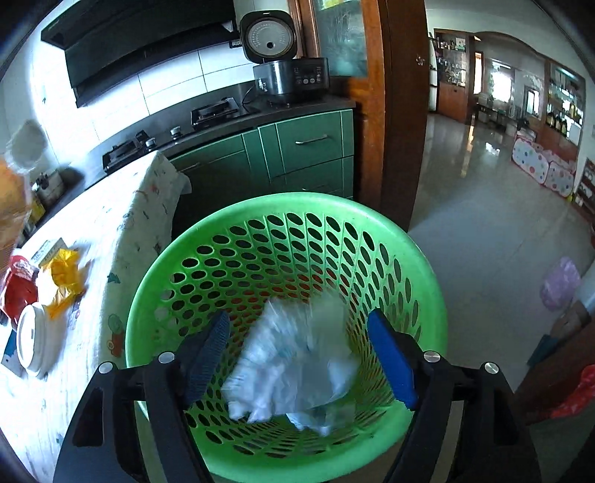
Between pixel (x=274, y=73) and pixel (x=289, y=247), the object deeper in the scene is pixel (x=274, y=73).
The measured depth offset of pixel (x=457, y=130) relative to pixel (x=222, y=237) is 2473 millimetres.
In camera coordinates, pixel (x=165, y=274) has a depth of 212 millimetres.
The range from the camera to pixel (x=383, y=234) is 209 millimetres.
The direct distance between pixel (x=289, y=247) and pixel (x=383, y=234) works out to 128 millimetres.
